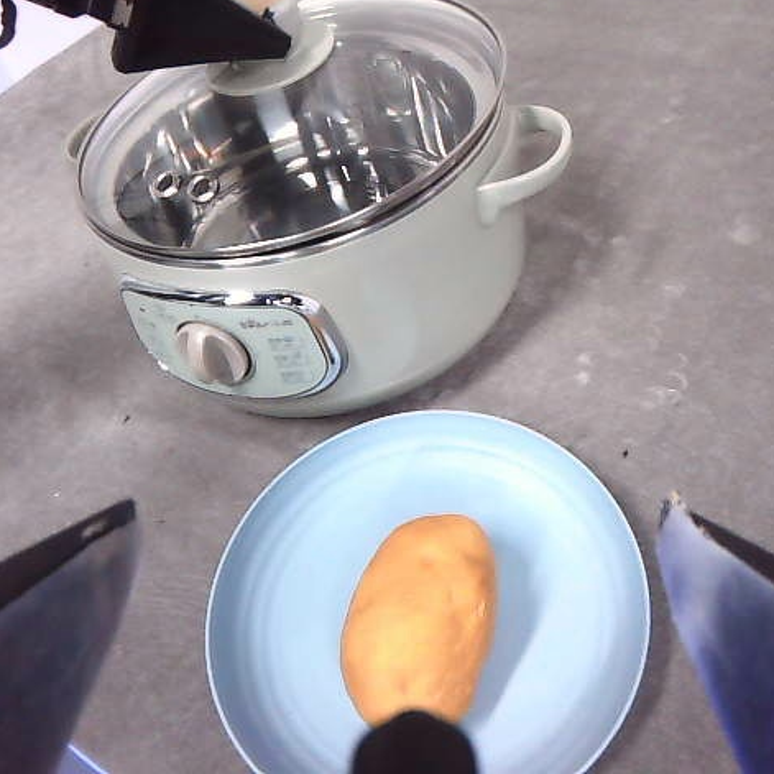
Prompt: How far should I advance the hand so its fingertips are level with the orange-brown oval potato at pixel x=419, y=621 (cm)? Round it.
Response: around 12 centimetres

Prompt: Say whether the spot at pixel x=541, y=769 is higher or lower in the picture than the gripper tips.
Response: lower

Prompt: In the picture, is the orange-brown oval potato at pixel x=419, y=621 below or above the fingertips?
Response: below

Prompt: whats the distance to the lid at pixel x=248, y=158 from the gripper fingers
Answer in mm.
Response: around 409 millimetres

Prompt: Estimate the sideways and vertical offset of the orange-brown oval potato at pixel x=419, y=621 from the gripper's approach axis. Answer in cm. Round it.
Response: right by 1 centimetre / down by 12 centimetres

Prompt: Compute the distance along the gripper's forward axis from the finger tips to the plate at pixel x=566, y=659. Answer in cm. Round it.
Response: around 14 centimetres

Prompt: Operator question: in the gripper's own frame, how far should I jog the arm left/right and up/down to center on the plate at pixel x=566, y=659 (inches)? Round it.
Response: right by 3 inches, then down by 6 inches

